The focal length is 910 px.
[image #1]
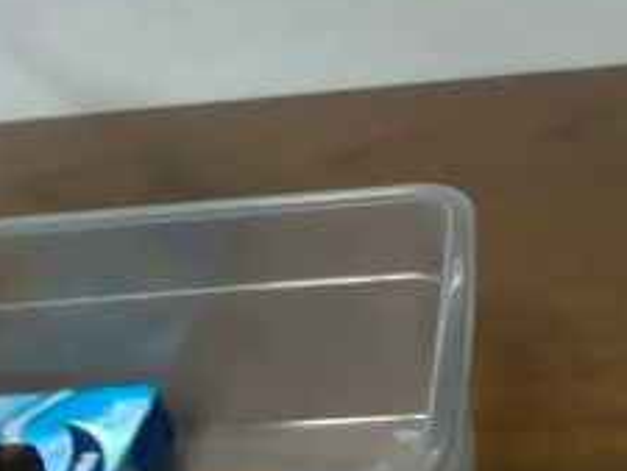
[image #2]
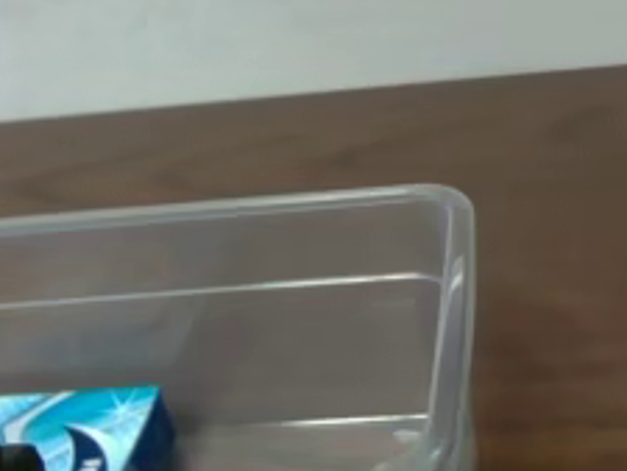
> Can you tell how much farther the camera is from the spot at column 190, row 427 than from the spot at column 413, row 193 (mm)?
77 millimetres
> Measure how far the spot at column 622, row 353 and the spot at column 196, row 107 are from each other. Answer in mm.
385 millimetres
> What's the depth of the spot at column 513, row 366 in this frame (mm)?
362 millimetres
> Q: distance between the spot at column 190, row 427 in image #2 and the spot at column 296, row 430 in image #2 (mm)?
43 millimetres
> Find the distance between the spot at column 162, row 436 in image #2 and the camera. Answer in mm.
348 millimetres
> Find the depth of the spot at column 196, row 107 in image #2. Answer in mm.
651 millimetres
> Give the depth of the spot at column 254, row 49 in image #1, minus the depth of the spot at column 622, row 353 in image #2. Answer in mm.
261 millimetres
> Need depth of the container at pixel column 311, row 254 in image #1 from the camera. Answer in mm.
315 millimetres
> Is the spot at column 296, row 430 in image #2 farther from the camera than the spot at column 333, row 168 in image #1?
No
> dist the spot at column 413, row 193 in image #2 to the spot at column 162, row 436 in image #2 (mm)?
132 millimetres
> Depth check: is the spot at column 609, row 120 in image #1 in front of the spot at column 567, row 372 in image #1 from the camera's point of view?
No
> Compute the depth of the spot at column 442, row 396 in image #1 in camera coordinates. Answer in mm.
219 millimetres
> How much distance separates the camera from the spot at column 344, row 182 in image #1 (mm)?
519 millimetres
